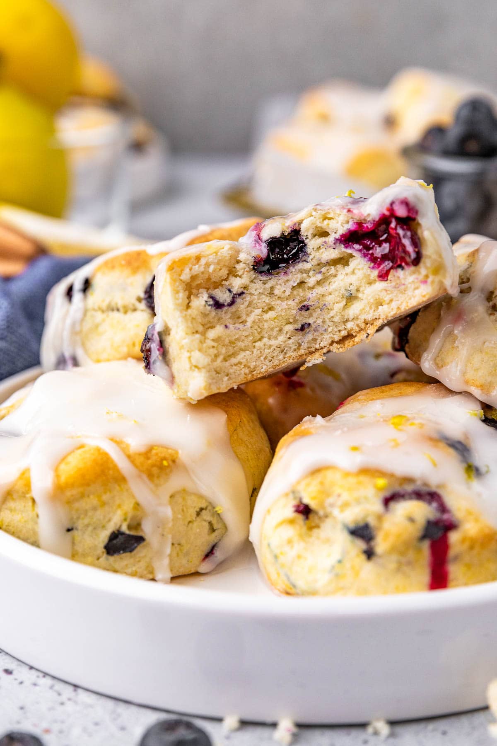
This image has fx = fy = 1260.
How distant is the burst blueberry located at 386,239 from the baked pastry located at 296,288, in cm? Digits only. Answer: 2
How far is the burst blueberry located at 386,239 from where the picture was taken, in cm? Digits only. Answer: 25
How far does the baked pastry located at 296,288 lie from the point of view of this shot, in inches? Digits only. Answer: 10
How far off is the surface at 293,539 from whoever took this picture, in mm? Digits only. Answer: 236
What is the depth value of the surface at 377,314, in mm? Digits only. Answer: 254
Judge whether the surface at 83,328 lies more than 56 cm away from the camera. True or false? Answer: false
